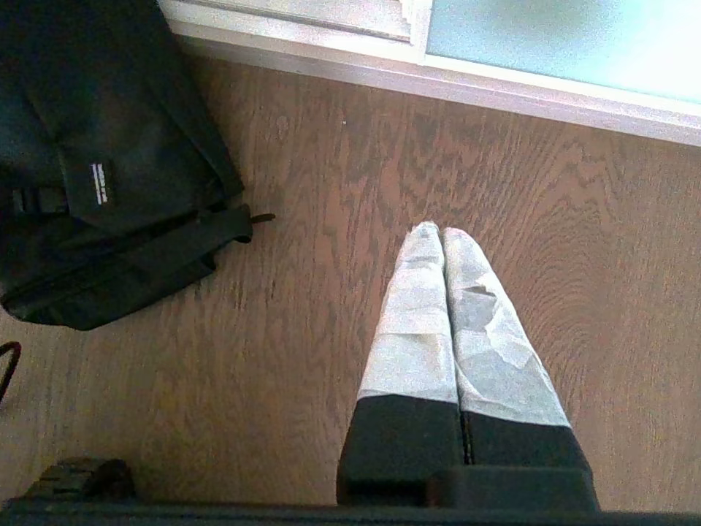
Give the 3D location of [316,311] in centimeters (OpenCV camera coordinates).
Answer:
(-3.7, 5.6, 54.4)

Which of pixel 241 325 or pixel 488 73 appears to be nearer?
pixel 488 73

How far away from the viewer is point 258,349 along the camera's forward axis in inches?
21.73

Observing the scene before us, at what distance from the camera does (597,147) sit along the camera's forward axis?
1.652 feet

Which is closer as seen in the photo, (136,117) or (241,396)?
(136,117)

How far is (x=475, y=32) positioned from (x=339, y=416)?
1.400ft

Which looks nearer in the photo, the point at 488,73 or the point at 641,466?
the point at 488,73

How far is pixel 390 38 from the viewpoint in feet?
1.52

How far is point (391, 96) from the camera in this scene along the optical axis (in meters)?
0.53

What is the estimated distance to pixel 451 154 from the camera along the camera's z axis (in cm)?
52.0

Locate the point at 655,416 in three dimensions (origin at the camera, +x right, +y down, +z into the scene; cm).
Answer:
(35.9, 18.1, 51.4)

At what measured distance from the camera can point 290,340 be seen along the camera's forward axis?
548 mm

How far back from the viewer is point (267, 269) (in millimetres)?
547

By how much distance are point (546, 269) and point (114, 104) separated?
18.91 inches

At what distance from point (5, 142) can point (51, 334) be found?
217 millimetres

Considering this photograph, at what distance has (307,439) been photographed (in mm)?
551

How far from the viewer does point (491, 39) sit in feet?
1.35

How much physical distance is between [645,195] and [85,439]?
2.320ft

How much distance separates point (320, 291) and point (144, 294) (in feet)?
0.60

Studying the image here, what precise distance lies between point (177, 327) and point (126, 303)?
0.218 feet

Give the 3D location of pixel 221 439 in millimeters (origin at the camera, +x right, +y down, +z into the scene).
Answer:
(-149, 206, 560)
